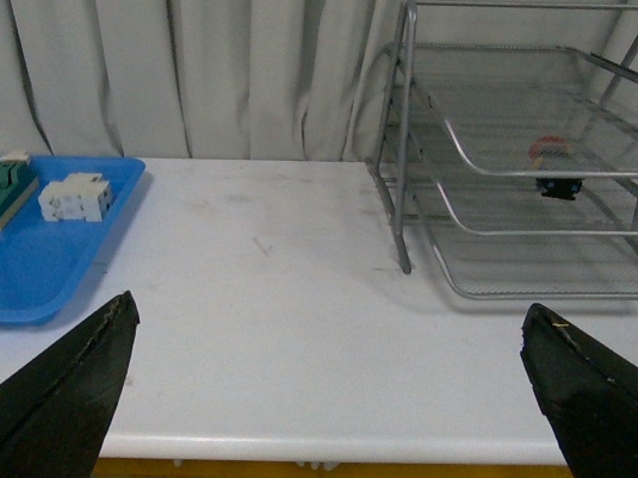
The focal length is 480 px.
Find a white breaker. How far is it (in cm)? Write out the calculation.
Position in the image: (82, 197)
Endpoints: (39, 197), (111, 197)
Apparent size = 111 - 39 = 72 px
Physical size ≈ 8.5 cm
Depth = focal length × physical size / apparent size = 480 × 8.5 / 72 = 56.7 cm
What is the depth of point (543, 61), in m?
0.651
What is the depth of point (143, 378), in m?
0.397
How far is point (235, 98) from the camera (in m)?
0.695
